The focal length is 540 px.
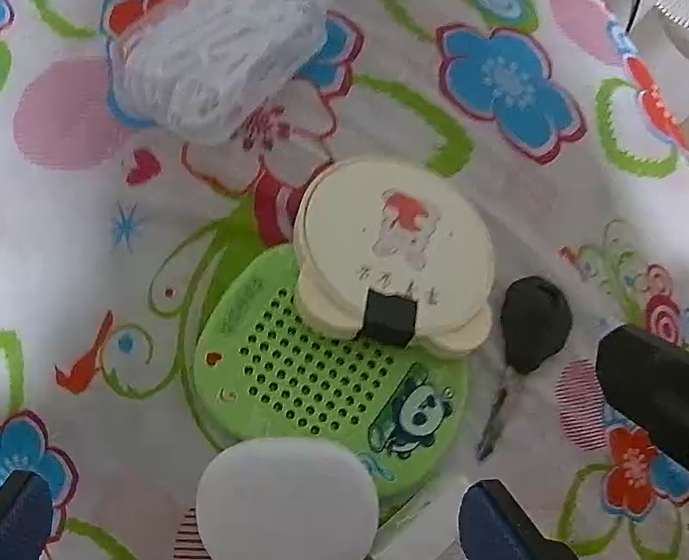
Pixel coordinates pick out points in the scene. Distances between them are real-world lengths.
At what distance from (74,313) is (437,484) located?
0.458 ft

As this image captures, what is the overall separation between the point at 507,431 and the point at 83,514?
154 millimetres

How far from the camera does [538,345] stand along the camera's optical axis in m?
0.198

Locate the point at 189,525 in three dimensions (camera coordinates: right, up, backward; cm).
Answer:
(-4.9, -8.0, -15.6)

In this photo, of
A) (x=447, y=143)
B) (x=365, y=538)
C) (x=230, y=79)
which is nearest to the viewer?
(x=365, y=538)

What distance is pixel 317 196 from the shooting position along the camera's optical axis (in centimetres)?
18.7

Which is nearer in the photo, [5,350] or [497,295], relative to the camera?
[5,350]

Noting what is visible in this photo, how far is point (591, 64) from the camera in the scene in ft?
0.878

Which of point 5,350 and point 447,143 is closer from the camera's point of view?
point 5,350

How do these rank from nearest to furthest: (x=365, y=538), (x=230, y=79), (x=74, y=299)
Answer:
1. (x=365, y=538)
2. (x=74, y=299)
3. (x=230, y=79)

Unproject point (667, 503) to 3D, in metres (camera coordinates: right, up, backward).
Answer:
(0.149, -0.092, -0.192)

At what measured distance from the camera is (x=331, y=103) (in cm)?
22.0

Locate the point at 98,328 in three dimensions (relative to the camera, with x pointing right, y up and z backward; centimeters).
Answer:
(-8.5, -1.6, -17.1)

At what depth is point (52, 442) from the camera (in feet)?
0.508

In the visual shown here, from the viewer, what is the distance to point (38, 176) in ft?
0.605

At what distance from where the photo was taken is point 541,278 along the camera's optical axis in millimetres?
207

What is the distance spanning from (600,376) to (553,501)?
0.100m

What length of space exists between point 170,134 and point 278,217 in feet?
0.186

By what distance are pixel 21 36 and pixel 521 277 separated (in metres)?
0.254

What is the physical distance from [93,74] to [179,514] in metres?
0.185

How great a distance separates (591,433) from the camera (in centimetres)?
19.5

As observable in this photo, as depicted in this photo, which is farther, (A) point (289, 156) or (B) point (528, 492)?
(A) point (289, 156)

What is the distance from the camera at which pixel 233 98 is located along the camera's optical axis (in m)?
0.200
